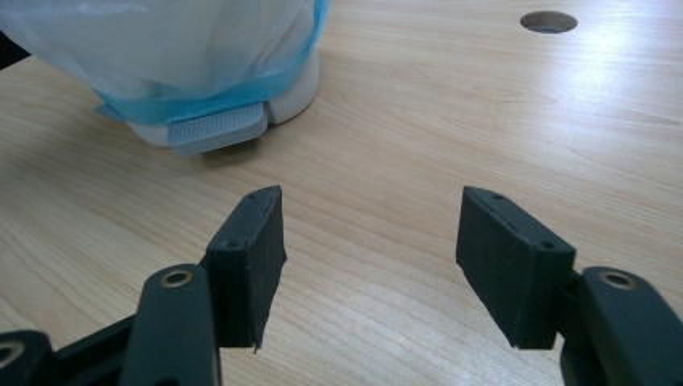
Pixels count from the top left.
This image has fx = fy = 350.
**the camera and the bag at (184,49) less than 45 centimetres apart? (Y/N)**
Y

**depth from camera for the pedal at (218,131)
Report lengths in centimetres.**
about 23.2 centimetres

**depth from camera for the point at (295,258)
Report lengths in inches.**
about 7.6 inches

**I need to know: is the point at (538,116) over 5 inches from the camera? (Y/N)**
Y

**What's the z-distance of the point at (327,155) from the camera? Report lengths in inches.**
about 9.8 inches

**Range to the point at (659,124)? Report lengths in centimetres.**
about 22.9 centimetres

